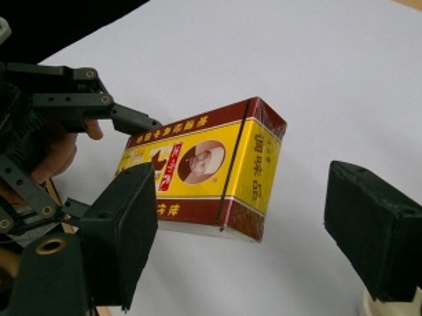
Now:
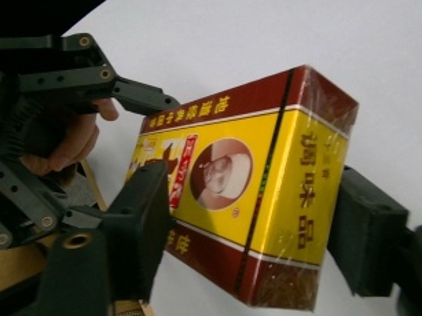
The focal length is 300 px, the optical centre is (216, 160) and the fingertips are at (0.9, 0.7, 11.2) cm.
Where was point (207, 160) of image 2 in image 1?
[192, 155]
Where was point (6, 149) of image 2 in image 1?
[13, 150]
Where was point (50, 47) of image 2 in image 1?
[62, 75]
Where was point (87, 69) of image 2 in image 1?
[90, 94]
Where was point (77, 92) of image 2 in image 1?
[78, 111]
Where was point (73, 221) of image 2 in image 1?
[71, 211]
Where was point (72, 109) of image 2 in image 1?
[64, 126]
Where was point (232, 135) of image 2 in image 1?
[211, 138]
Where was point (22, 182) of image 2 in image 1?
[27, 177]
